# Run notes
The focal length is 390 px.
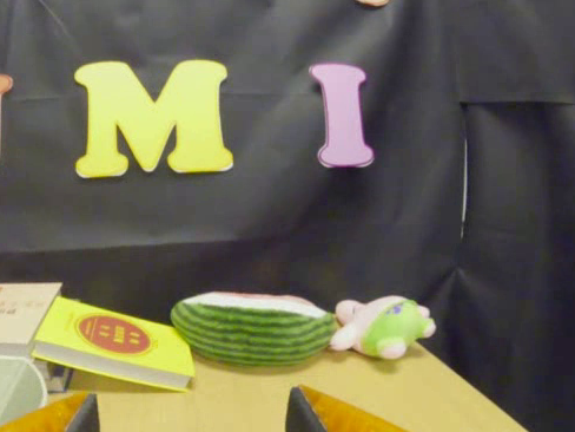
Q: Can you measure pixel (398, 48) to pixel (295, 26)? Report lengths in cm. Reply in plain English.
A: Straight line: 32.8 centimetres.
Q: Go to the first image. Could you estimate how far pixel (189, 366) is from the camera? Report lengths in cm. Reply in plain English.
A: Maybe 56.1 centimetres.
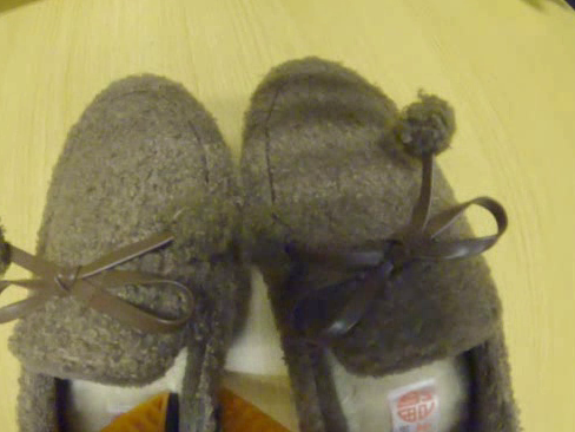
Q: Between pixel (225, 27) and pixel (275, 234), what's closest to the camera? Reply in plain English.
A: I'd say pixel (275, 234).
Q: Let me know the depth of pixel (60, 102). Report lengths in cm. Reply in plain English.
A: About 20.2 centimetres.
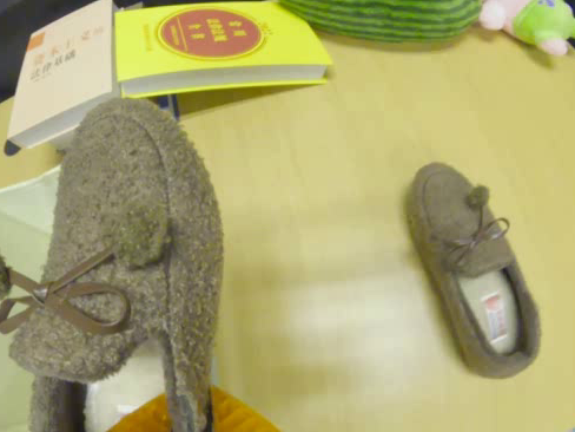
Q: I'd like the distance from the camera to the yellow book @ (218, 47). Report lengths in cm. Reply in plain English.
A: About 43.0 centimetres.
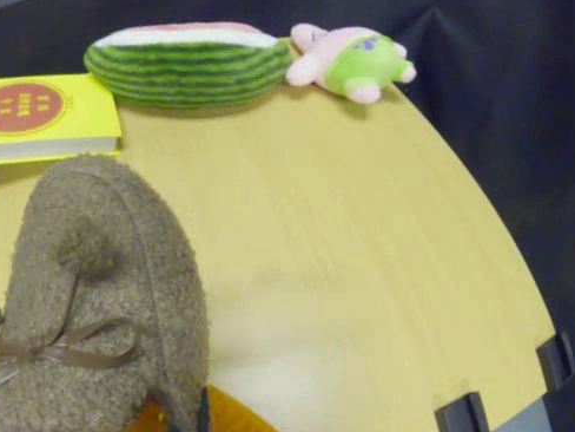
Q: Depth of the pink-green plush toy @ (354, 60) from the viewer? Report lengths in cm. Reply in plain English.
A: That's 53.2 centimetres.
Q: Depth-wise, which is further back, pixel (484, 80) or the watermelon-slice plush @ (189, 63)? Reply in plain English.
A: I'd go with pixel (484, 80).
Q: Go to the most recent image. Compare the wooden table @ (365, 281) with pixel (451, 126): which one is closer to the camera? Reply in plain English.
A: The wooden table @ (365, 281), it seems.
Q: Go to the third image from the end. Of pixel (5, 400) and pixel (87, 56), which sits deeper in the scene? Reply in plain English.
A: Pixel (87, 56) is the more distant one.
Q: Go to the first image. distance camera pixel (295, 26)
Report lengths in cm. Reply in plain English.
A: About 91.7 centimetres.
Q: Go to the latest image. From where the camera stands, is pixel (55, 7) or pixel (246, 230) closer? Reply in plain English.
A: Pixel (246, 230), I think.
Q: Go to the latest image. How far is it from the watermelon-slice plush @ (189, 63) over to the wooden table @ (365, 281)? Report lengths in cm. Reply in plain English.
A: Roughly 37.0 centimetres.
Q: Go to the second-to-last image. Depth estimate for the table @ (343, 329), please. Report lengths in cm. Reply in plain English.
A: Close to 36.7 centimetres.
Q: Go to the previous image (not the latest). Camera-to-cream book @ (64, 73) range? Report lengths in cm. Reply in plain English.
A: That's 41.3 centimetres.
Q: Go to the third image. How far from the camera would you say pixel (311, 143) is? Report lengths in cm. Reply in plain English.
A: Pixel (311, 143) sits about 45.5 centimetres away.
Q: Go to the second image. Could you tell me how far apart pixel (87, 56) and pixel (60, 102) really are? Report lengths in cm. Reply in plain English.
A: Best guess: 4.5 centimetres.
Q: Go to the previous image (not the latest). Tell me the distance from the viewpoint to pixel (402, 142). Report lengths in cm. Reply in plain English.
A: It's 43.7 centimetres away.
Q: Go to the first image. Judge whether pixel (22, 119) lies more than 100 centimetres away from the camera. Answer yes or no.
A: no
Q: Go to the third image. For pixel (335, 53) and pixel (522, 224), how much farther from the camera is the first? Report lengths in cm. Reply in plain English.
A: Approximately 12.8 centimetres.
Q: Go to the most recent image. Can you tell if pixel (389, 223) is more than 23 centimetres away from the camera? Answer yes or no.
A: yes
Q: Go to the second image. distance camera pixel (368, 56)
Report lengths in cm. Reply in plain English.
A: Around 22.3 centimetres.
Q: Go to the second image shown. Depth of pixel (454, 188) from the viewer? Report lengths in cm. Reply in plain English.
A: The depth is 19.8 centimetres.
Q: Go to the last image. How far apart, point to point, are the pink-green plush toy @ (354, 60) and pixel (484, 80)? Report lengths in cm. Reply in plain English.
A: Looks like 60.9 centimetres.
